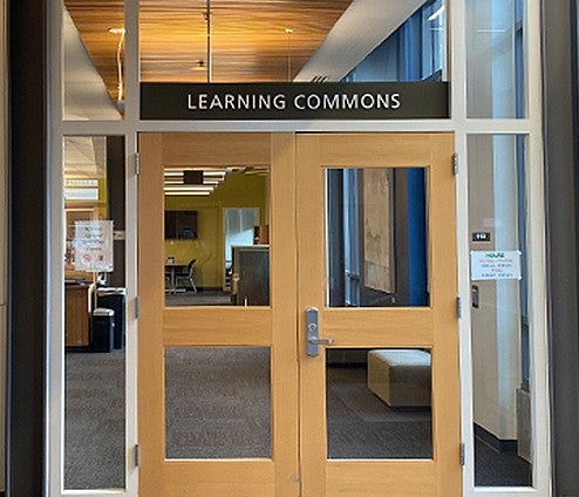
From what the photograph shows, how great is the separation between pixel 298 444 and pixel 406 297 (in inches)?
42.0

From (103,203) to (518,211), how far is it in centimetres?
245

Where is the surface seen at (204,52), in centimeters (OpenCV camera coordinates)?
(-50, -116, 553)

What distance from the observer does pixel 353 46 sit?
18.3 feet

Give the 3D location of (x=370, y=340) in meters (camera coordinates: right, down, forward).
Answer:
(0.47, 0.53, 5.40)

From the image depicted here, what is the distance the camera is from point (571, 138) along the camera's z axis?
18.0 ft

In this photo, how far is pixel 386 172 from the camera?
215 inches

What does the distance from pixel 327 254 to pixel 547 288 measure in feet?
4.28

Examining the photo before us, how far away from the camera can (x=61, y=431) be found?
5.31 metres

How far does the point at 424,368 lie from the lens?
543 centimetres

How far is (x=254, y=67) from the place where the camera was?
18.1 feet

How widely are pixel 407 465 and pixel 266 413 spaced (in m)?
0.88

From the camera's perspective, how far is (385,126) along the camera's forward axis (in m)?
5.46

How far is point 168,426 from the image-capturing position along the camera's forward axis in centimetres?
538

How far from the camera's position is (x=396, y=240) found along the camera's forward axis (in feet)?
17.9

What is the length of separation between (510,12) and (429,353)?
209 centimetres

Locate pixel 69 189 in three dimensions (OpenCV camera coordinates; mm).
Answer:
(-1277, -343, 5423)

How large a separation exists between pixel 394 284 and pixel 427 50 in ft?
4.58
